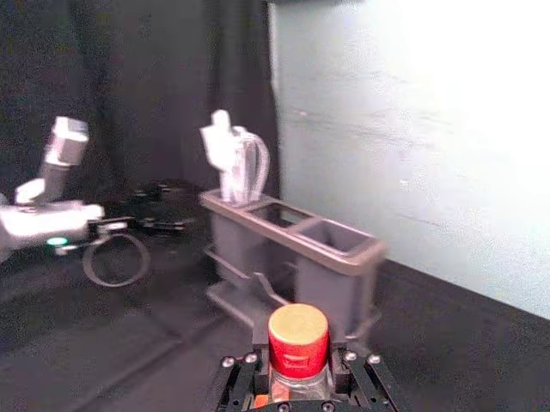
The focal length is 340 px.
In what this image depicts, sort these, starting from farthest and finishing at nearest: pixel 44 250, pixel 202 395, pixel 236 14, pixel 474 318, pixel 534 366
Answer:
pixel 236 14 > pixel 44 250 > pixel 474 318 > pixel 534 366 > pixel 202 395

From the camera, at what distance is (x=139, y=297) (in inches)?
19.45

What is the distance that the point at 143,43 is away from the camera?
81.6 centimetres

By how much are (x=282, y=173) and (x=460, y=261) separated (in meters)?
0.567

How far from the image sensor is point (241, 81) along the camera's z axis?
37.97 inches

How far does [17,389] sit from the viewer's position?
35.7cm

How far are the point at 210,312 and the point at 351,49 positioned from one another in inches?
27.32

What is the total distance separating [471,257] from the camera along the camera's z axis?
0.778m

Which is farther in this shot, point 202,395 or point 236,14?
point 236,14

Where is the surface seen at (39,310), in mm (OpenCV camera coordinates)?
(-327, 144, 465)

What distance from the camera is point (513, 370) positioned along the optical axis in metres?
0.372

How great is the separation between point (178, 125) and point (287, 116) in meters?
0.320

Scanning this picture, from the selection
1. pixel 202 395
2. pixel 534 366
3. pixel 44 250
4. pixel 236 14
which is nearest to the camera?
pixel 202 395

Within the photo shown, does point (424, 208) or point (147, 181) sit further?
point (147, 181)

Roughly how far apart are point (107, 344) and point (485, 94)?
2.543 ft

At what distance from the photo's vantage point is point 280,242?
335 millimetres

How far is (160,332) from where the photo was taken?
1.411 ft

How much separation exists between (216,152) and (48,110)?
1.880 feet

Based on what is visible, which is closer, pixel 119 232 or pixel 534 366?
pixel 534 366

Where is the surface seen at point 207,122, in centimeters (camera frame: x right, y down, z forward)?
(-19.3, -24.3, 97.4)

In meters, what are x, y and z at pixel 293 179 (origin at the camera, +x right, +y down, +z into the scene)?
(0.061, -0.086, 1.082)

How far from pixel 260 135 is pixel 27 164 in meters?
0.593

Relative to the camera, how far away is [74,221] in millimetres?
445
